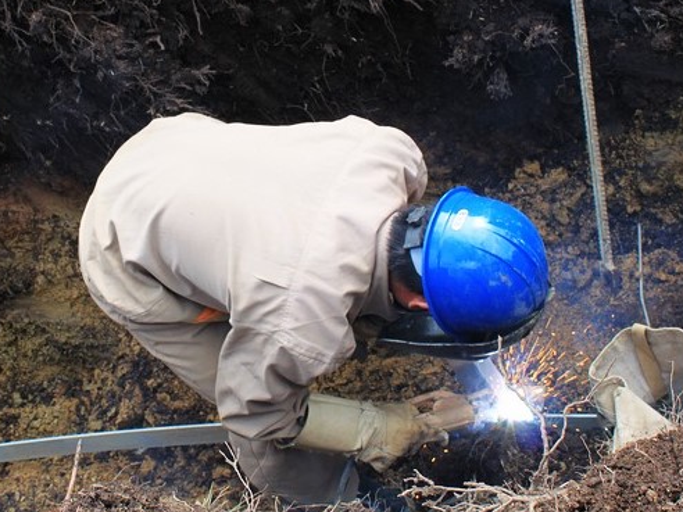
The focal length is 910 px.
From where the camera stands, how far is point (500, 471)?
3448 mm

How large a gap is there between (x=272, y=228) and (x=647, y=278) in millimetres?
1916

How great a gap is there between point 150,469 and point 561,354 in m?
1.73

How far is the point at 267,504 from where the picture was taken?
318 centimetres

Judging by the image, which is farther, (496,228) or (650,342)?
(650,342)

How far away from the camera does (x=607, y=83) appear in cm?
374

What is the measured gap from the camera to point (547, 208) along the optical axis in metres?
3.93

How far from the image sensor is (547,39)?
346 centimetres

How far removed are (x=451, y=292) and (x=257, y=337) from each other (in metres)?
0.56

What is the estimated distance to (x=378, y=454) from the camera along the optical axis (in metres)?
3.14

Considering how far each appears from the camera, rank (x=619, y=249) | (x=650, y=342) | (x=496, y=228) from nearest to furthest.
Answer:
(x=496, y=228) → (x=650, y=342) → (x=619, y=249)

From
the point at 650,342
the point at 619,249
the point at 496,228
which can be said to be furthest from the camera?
the point at 619,249

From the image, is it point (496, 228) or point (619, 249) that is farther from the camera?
point (619, 249)

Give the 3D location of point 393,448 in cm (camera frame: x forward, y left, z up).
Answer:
(315, -18, -66)

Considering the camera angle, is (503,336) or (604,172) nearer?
(503,336)

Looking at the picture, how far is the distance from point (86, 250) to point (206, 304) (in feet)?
1.41

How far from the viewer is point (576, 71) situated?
3669mm

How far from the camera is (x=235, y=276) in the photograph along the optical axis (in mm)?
2525

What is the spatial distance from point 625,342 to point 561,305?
67 centimetres

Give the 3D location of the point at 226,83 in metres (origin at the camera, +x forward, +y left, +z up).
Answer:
(3.76, 0.48, 0.72)

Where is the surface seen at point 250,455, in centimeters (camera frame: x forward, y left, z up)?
(310, 31, -68)

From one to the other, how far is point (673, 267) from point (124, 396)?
2367mm

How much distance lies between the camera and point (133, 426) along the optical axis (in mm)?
3884
